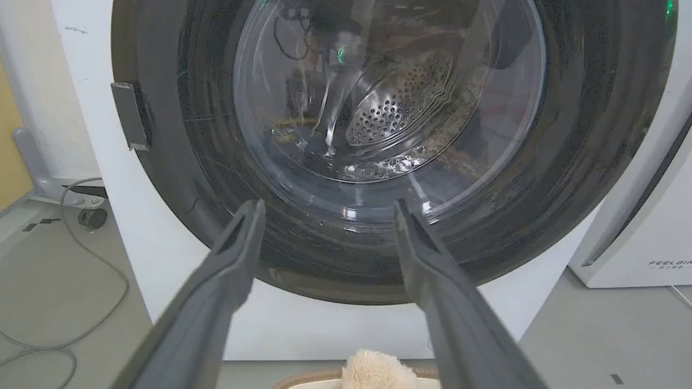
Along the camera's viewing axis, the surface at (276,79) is 33.9 cm out.
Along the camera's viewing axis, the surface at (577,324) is 70.7 cm out.
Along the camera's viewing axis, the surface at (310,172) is 39.8 cm out.
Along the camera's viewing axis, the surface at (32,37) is 70.2 cm out.
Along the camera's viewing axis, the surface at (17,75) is 73.7 cm out.
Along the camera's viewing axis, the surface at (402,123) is 40.1 cm out.
